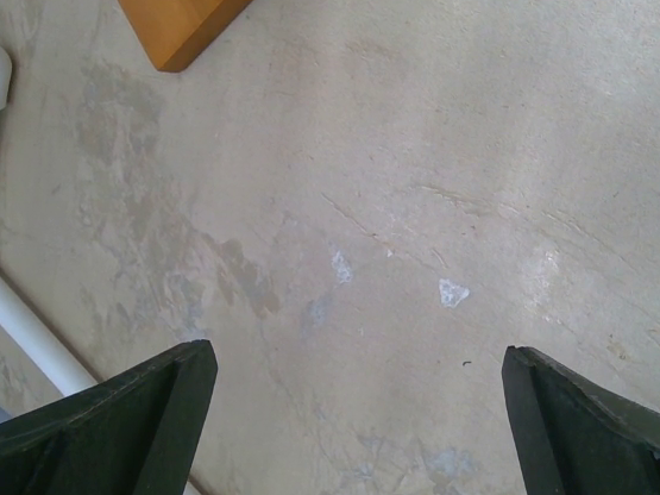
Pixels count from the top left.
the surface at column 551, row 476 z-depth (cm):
10
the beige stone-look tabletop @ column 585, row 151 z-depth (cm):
22
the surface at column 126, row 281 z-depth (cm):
42
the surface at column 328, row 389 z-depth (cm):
34
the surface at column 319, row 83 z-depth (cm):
29
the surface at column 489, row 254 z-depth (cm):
26
